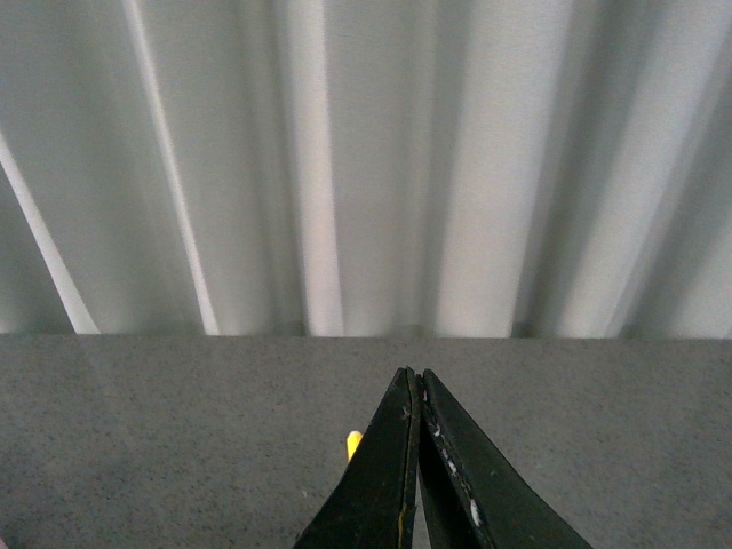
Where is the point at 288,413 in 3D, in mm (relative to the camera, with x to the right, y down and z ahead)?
(-80, 137, 468)

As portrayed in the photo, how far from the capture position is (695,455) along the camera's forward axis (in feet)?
1.387

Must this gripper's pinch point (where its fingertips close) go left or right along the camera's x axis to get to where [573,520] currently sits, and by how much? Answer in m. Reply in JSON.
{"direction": "right", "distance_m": 0.162}

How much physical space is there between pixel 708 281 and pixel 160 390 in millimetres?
642

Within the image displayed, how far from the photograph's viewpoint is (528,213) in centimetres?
47.0

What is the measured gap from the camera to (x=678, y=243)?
54.8cm

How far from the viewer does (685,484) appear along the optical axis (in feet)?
1.305

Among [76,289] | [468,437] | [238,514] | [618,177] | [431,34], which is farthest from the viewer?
[76,289]

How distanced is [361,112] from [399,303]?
0.251m

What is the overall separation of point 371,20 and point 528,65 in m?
0.141

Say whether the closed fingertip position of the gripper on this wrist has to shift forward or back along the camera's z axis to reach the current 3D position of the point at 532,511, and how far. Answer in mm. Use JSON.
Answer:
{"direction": "back", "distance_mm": 39}

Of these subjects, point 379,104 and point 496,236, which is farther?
point 496,236

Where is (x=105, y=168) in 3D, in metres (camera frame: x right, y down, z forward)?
(-0.282, -0.120, 0.488)

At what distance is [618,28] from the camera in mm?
403

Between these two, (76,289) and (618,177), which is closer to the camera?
(618,177)

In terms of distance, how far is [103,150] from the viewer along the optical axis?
1.570 feet

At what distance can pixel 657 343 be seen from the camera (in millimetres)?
560

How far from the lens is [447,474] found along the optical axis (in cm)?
7.0

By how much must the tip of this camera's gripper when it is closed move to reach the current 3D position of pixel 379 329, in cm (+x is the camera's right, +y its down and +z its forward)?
(0.8, 4.2, 49.2)

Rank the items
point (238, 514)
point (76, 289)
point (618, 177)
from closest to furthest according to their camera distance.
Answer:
point (238, 514)
point (618, 177)
point (76, 289)

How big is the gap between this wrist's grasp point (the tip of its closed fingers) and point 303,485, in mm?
341

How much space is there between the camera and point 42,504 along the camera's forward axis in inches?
15.10

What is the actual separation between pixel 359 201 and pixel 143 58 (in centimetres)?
23.1

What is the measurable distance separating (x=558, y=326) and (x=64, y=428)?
0.569m

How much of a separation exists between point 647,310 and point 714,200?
0.556ft

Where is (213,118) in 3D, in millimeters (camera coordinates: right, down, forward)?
(-148, -157, 439)

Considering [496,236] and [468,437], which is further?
[496,236]
